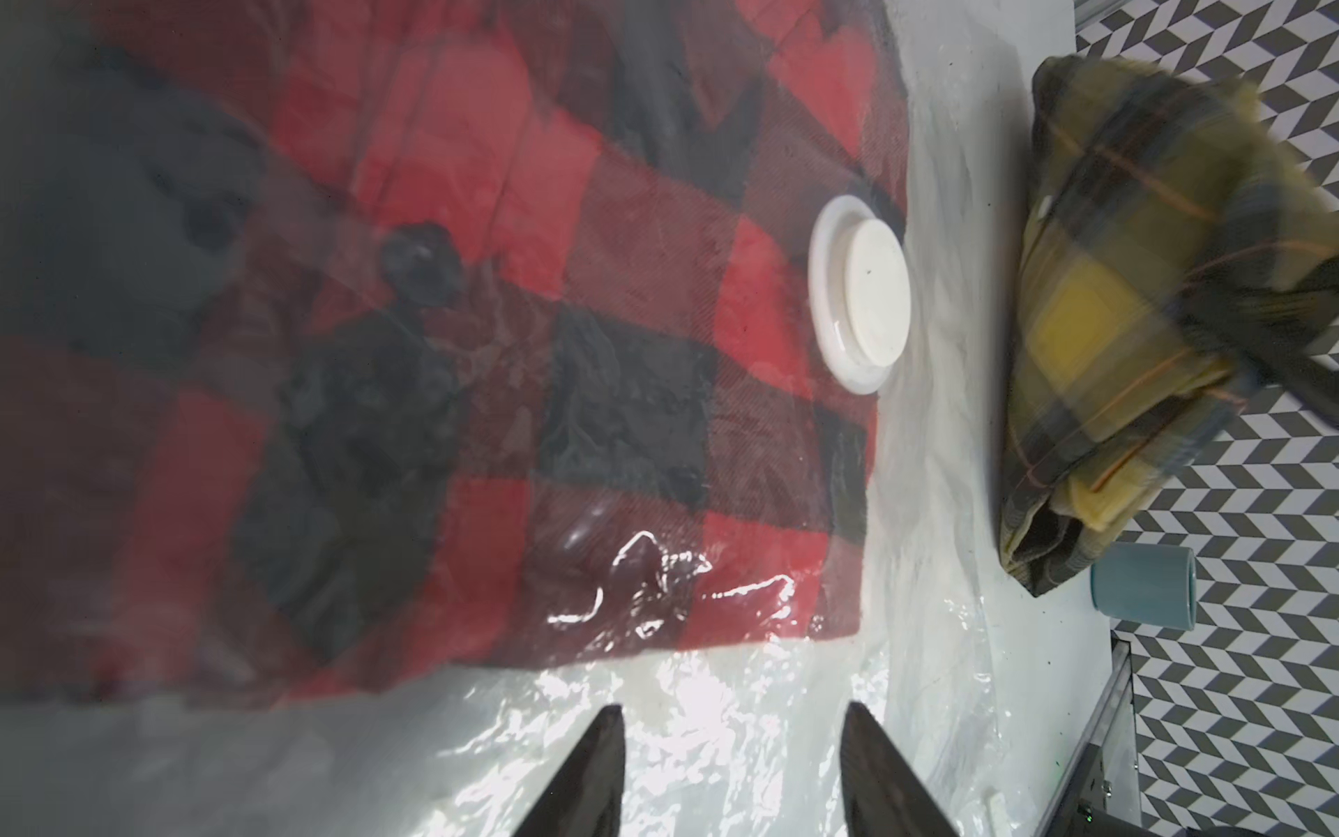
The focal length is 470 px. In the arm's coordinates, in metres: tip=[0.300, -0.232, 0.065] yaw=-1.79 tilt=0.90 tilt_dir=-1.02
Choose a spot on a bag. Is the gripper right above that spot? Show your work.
Bag: at (723, 688)
Going straight down, the gripper lands at: (601, 652)
Offset right in the picture ≈ 0.051 m
Offset up in the picture ≈ -0.022 m
Picture right, in the arm's axes = (cos(yaw), sin(yaw)) = (cos(-1.79), sin(-1.79)) = (-0.217, -0.976)
Picture up, in the arm's axes = (-sin(yaw), cos(yaw)) = (0.976, -0.217)
Move = offset right × picture right + offset up × picture up = 0.051 × (-0.217, -0.976) + (-0.022) × (0.976, -0.217) = (-0.033, -0.045) m
New position = tip + move = (0.300, -0.232) + (-0.033, -0.045) = (0.267, -0.277) m
Distance to move = √((-0.033)² + (-0.045)²) = 0.056 m
Lined up (within 0.02 m)? 0.056 ≥ 0.02, so no
